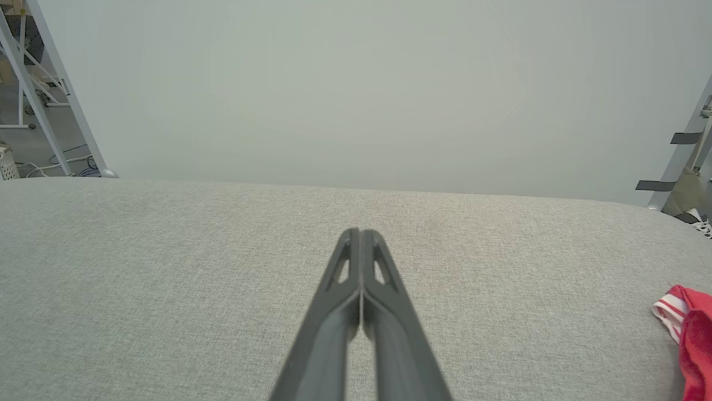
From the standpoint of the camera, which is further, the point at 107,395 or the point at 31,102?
the point at 31,102

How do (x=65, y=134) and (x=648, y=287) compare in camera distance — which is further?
(x=65, y=134)

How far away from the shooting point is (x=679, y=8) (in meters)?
0.482

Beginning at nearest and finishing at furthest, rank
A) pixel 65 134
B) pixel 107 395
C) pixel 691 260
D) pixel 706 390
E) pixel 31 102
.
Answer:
pixel 706 390, pixel 107 395, pixel 691 260, pixel 31 102, pixel 65 134

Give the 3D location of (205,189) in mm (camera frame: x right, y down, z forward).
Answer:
(-207, -15, 467)

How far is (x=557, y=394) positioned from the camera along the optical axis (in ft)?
0.708

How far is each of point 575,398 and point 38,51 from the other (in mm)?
3172

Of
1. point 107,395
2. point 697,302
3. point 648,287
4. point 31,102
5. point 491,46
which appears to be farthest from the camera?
point 31,102

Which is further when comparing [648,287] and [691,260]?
[691,260]

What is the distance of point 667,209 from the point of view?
710 mm

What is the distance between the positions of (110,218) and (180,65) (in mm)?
374

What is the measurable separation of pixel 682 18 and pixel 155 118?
932 mm

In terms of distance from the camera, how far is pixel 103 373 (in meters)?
0.227

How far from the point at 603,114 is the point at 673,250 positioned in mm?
308

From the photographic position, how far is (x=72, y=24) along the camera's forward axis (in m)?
0.629

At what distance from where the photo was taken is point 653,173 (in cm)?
61.5

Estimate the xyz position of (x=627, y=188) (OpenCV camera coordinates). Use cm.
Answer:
(50.6, -2.2, 63.8)

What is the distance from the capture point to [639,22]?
500 millimetres

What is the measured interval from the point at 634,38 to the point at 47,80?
10.292 feet

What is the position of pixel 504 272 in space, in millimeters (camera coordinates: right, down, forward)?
(135, 65, 312)

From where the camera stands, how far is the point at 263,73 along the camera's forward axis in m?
0.626

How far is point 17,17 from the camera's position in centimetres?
188.4

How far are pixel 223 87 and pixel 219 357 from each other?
1.805 ft
